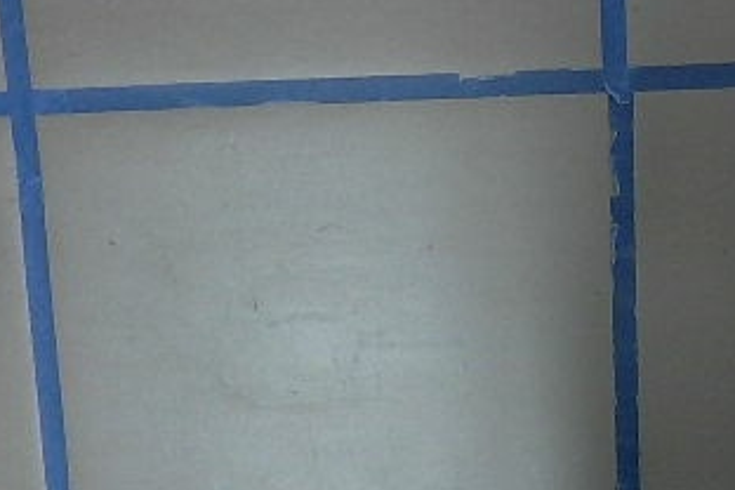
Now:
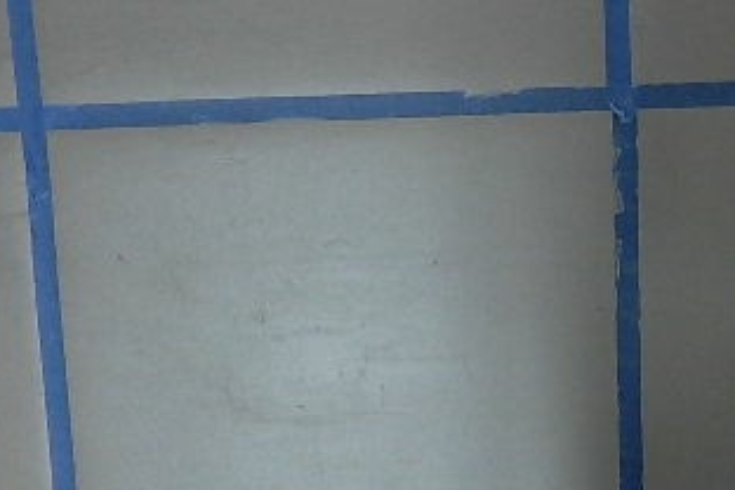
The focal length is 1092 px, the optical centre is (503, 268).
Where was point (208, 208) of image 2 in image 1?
[200, 193]
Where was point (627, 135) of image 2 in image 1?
[623, 117]
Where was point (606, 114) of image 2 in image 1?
[602, 96]
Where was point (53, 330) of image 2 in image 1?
[44, 317]
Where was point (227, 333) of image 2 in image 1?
[220, 319]
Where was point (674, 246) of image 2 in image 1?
[671, 230]
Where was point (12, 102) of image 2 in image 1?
[1, 86]
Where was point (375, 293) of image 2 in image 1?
[369, 278]
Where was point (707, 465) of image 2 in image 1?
[705, 451]
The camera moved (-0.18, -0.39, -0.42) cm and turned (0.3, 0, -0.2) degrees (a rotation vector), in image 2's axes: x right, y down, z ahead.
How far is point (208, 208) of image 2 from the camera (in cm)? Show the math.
Same point in image 1: (200, 193)
Lens distortion: small
With the camera's turn undone = (200, 193) rotated by (-0.3, 0, 0.2) degrees = (200, 198)
Disparity in y = 198 − 208 = -10 px
Pixels from centre = 198 − 268 = -70 px
Depth = (focal length × move down − pixels from centre × move ahead) / disparity = (1092 × (-0.39) − (-70) × (-0.42)) / (-10) = (-425.88 − 29.4) / (-10) = -455.28 / (-10) = 45.5 cm
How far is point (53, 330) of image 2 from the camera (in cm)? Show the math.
Same point in image 1: (44, 317)
Lens distortion: small
With the camera's turn undone = (44, 317) rotated by (-0.3, 0, 0.2) degrees = (44, 321)
Disparity in x = 44 − 53 = -9 px, too small to triangulate
Depth ≈ 45.7 cm
